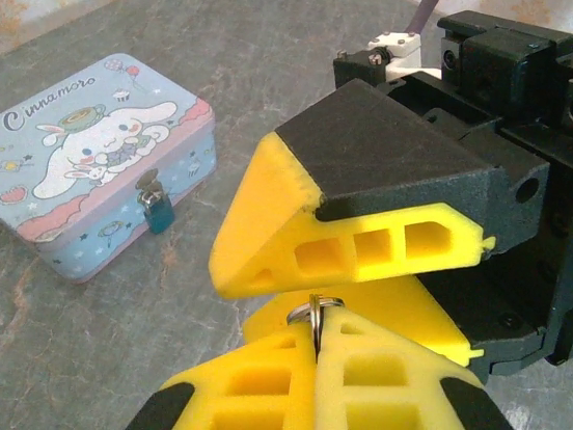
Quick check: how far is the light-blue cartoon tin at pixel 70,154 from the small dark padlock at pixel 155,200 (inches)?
2.9 in
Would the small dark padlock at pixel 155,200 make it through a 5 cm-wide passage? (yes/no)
yes
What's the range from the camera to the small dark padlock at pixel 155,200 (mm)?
342 mm
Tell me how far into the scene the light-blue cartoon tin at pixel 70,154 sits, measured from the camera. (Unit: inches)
12.2 in
